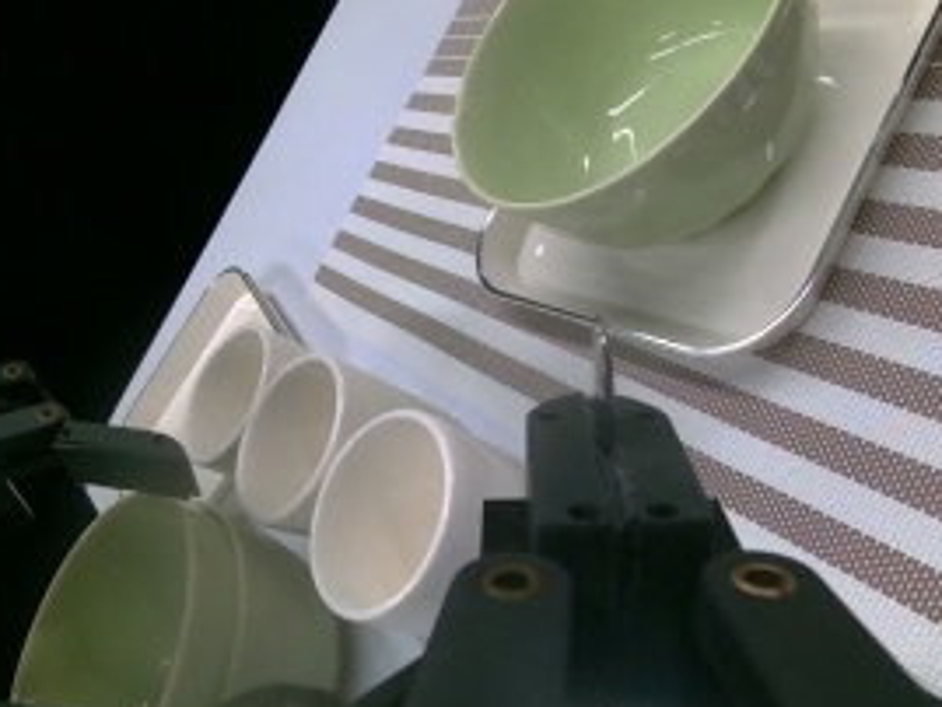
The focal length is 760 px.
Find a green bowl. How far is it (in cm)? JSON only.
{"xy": [632, 120], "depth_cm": 28.5}
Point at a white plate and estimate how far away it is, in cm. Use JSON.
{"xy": [709, 295], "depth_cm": 24.8}
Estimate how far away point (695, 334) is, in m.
0.247
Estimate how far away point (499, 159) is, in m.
0.264
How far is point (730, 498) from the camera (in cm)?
22.3
